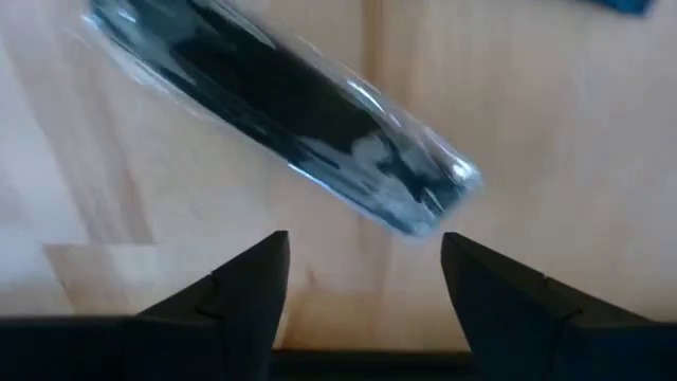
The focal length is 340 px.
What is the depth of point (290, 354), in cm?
16.7
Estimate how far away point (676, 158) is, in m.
0.116
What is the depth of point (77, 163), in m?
0.120
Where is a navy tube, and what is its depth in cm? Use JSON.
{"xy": [286, 126], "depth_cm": 10.8}
